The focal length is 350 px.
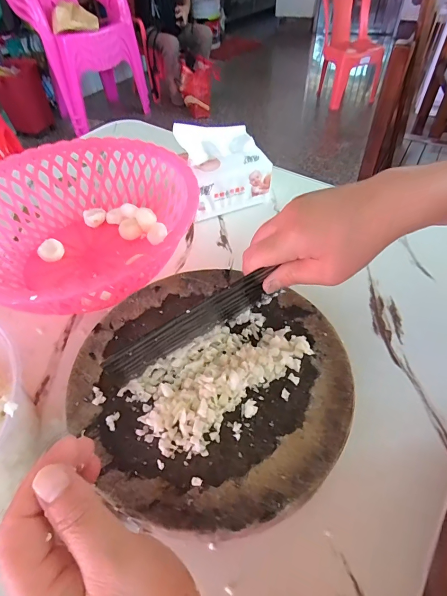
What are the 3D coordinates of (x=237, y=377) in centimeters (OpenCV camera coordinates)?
(1.2, 6.9, 30.2)

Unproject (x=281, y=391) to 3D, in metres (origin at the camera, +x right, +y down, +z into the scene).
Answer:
(0.051, 0.083, 0.314)

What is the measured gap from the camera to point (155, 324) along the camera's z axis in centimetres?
36.4

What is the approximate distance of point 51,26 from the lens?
6.355 feet

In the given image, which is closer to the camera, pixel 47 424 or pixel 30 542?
pixel 30 542

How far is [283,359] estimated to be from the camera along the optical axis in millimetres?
323

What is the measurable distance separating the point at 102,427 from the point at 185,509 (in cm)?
9.7

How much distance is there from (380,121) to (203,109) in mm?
1687

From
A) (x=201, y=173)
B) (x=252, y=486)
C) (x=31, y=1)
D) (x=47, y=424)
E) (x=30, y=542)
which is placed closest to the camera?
(x=30, y=542)

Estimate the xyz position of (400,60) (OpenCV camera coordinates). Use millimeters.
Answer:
(452, -606, 896)

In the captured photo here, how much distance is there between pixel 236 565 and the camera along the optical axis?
0.267 metres

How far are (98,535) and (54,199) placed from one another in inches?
18.84

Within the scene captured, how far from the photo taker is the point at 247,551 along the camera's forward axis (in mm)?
273

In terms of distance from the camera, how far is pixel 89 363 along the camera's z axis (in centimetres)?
33.6

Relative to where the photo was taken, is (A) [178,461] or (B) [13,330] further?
(B) [13,330]

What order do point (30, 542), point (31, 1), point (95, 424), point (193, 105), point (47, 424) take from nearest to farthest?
point (30, 542) → point (95, 424) → point (47, 424) → point (31, 1) → point (193, 105)

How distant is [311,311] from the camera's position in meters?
0.369

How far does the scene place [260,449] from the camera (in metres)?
0.282

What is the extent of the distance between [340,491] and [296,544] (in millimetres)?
59

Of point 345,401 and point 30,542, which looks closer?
point 30,542

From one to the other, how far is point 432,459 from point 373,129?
1.037m

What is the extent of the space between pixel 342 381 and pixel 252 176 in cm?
32.8

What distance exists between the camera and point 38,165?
50.0 centimetres
